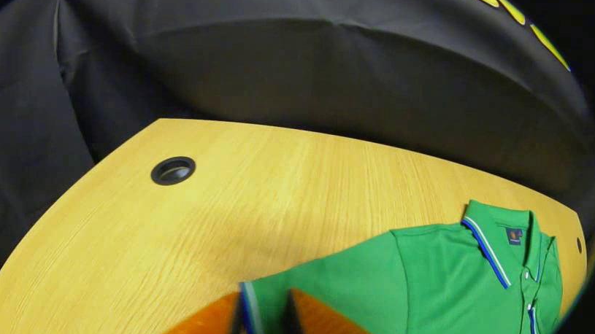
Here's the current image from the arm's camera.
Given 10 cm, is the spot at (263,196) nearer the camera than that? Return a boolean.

false

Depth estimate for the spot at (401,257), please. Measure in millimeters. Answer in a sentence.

The depth of the spot at (401,257) is 152 mm.

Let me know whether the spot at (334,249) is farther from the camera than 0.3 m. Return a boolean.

false

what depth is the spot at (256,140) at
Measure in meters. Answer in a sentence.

The distance from the camera to the spot at (256,140) is 0.284 m.

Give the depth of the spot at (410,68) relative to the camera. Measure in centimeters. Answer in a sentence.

The spot at (410,68) lies at roughly 23.7 cm from the camera.

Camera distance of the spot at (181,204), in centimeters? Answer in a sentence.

The z-distance from the camera to the spot at (181,204) is 18.1 cm.

